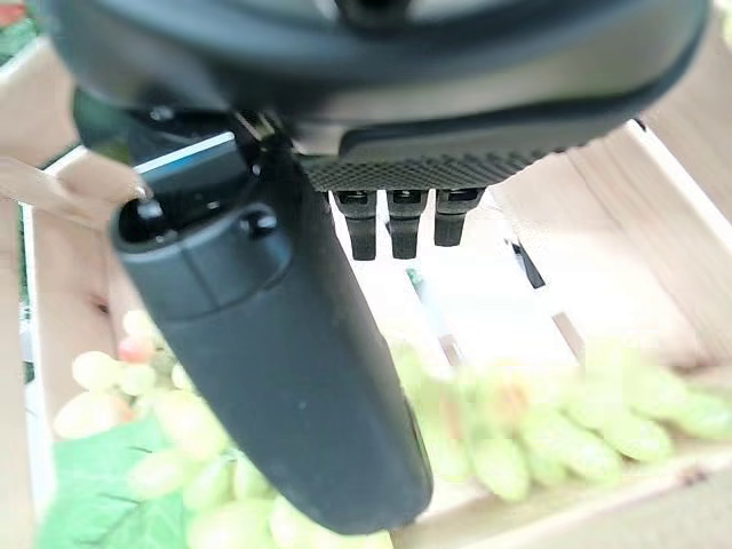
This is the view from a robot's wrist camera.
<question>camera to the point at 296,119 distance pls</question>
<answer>5.4 centimetres.</answer>
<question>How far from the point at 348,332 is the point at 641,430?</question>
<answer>17.0 centimetres.</answer>
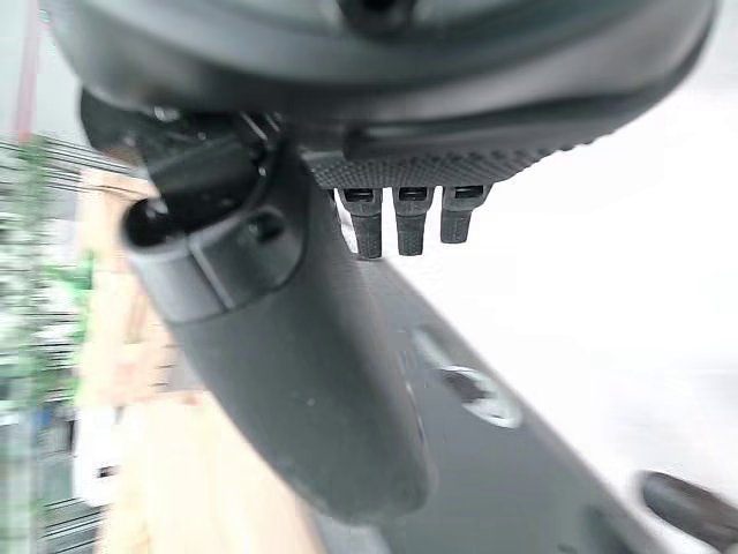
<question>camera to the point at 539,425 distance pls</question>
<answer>59.4 centimetres.</answer>
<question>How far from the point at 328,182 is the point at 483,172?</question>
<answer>3.5 centimetres.</answer>
